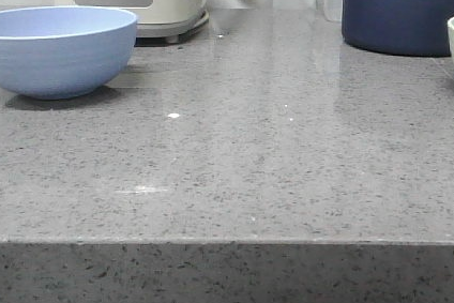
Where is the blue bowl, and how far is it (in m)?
(44, 52), 0.371 m
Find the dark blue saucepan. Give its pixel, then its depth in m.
(390, 12), 0.533 m
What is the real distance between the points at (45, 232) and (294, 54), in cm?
65.3
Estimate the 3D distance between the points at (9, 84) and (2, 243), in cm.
18.6
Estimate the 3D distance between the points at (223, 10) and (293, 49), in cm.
14.5
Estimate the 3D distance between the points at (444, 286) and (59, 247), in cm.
18.3
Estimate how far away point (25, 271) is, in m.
0.250
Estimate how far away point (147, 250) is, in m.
0.245
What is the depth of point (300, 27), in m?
0.836
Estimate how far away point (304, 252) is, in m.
0.246
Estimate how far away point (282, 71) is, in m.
0.859
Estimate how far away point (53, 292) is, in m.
0.255
